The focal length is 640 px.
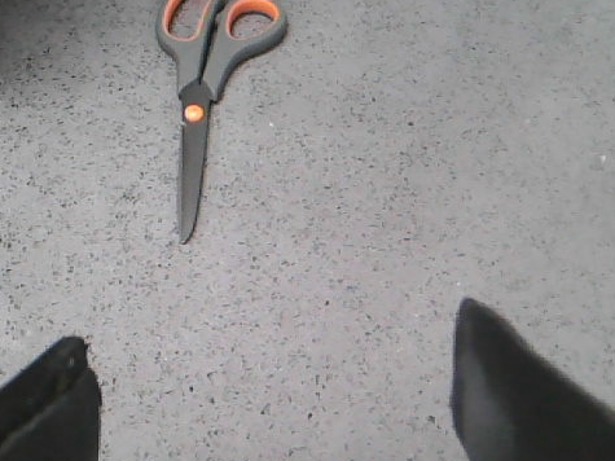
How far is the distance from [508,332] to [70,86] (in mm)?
306

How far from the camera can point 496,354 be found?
102 millimetres

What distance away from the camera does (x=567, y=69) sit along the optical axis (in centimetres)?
42.4

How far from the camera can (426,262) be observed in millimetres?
324

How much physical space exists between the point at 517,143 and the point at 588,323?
113 millimetres

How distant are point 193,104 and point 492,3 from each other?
9.26 inches

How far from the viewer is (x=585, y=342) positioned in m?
0.314

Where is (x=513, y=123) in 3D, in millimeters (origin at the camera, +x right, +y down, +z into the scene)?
(122, -64, 388)

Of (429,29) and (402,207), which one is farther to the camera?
(429,29)

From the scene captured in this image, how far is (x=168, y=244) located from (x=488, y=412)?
22.4 centimetres

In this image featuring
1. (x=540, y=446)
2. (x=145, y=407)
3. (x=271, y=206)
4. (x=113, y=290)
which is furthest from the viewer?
(x=271, y=206)

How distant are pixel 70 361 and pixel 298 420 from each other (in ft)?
0.604

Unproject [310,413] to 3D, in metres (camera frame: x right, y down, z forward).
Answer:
(0.001, 0.077, 0.273)

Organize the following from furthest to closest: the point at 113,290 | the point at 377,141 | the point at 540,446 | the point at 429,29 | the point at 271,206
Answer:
the point at 429,29, the point at 377,141, the point at 271,206, the point at 113,290, the point at 540,446

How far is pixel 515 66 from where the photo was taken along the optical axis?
41.8 cm

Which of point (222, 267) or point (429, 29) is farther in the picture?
point (429, 29)

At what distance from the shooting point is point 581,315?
322 millimetres

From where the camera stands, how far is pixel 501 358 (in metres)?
0.101

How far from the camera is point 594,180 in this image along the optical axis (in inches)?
14.66

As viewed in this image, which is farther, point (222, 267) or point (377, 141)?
point (377, 141)

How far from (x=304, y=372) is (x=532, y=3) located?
0.326 metres

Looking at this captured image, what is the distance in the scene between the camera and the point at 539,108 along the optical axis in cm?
39.9

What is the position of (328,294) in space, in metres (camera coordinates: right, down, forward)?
(0.010, 0.030, 0.305)
